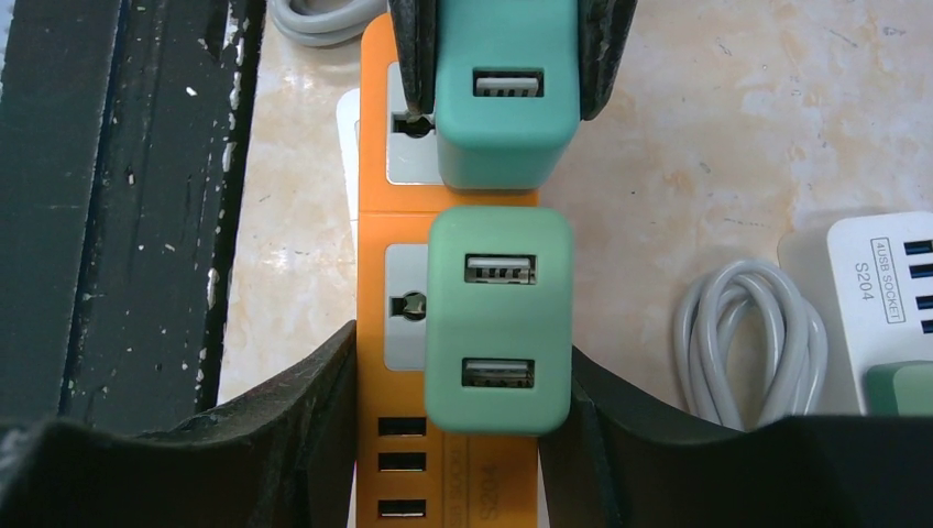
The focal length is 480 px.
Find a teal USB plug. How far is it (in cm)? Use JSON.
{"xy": [500, 248], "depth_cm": 8.1}
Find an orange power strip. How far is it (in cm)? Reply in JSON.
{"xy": [471, 488], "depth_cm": 11.9}
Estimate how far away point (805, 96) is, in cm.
22.6
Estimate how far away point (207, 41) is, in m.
0.236
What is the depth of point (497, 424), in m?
0.081
